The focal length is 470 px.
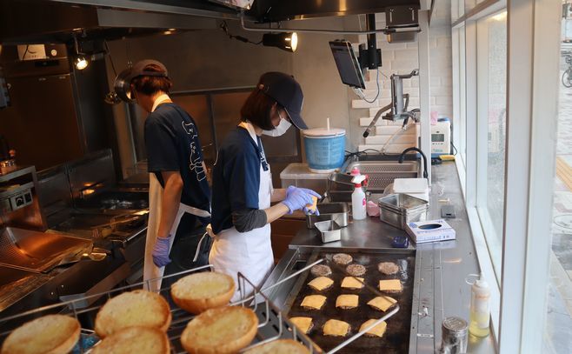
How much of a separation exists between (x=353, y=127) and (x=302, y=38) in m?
0.87

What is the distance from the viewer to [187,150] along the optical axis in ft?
8.12

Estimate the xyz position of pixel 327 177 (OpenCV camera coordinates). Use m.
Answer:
(0.31, 0.01, 3.53)

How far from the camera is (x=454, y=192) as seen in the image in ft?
9.96

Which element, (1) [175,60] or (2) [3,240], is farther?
(1) [175,60]

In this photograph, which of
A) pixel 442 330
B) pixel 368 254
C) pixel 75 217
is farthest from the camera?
pixel 75 217

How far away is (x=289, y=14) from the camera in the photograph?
8.97 ft

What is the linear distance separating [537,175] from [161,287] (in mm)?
1901

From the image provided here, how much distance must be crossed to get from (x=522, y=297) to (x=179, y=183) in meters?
1.68

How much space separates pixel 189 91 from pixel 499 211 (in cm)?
305

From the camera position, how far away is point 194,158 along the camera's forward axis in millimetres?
2514

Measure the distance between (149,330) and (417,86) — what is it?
138 inches

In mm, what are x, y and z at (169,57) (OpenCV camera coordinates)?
(-1092, -1112, 4363)

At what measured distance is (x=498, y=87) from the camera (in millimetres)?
2271

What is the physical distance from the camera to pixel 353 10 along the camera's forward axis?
2.56 m

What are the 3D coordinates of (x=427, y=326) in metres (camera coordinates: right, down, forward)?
(0.45, 0.48, 1.50)

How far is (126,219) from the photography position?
339 cm

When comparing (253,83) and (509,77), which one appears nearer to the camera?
(509,77)

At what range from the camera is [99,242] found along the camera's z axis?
3.05 metres

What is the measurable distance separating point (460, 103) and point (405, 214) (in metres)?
2.20

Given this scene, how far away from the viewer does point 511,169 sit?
1230mm

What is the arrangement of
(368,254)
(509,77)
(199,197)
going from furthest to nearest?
1. (199,197)
2. (368,254)
3. (509,77)
